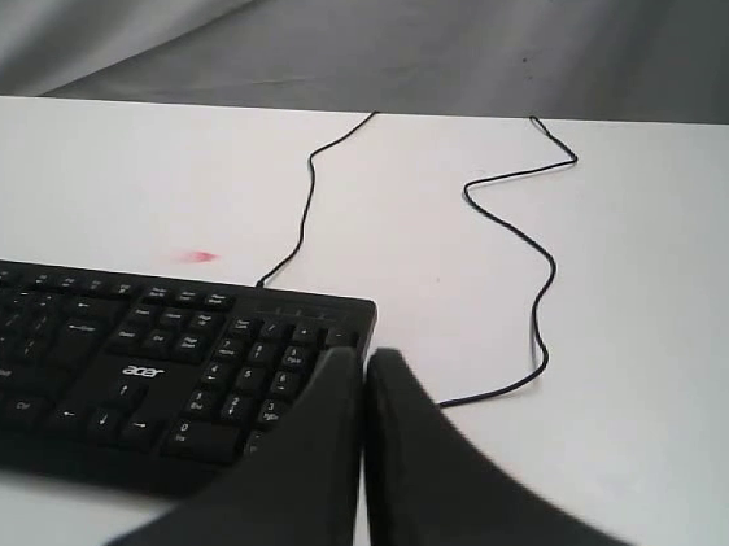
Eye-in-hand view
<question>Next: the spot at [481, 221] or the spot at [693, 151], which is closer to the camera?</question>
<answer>the spot at [481, 221]</answer>
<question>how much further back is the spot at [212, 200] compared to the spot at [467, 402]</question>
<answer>Something like 18.1cm.</answer>
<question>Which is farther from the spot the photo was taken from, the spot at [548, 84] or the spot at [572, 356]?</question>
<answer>It's the spot at [548, 84].</answer>
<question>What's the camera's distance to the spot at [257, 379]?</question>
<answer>About 32.5cm.</answer>
